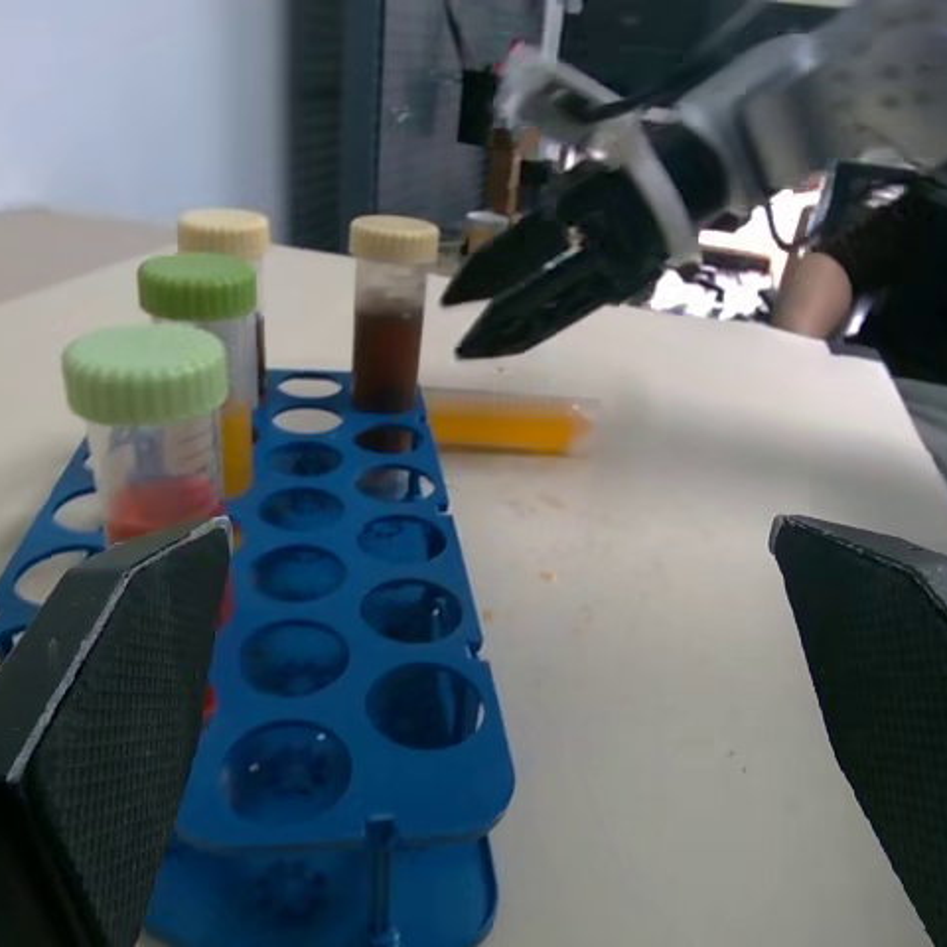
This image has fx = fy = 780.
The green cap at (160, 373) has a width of 0.033 meters.
